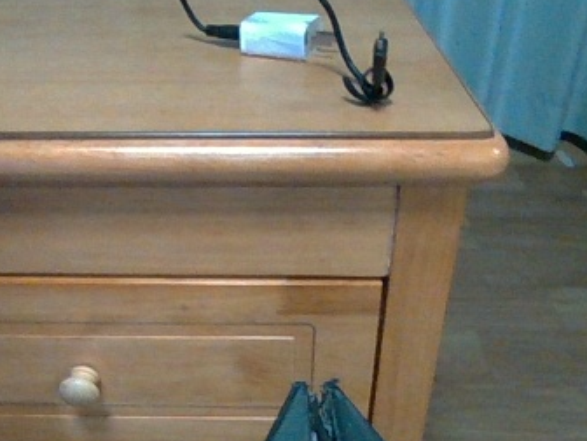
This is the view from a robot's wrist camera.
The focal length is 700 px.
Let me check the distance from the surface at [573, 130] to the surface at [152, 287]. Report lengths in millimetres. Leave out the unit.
1259
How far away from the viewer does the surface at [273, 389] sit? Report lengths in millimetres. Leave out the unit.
448
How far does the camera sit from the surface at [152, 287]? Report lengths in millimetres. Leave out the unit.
405
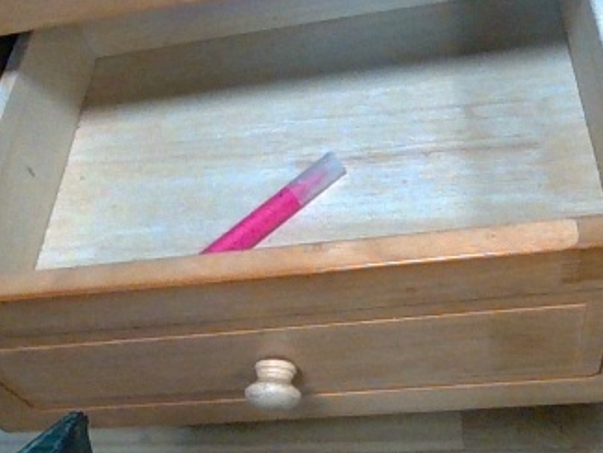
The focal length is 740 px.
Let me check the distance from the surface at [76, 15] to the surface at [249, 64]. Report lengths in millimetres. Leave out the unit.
145
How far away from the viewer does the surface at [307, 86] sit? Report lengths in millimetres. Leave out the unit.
490
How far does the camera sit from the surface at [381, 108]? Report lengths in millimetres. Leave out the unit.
464
